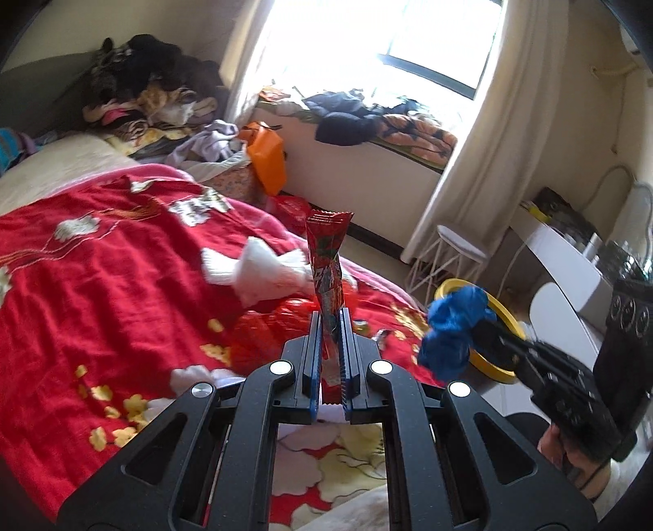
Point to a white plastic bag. (261, 273)
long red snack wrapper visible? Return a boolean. true
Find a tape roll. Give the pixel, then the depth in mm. not in view
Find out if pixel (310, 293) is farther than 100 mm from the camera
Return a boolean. true
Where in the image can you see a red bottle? not in this picture
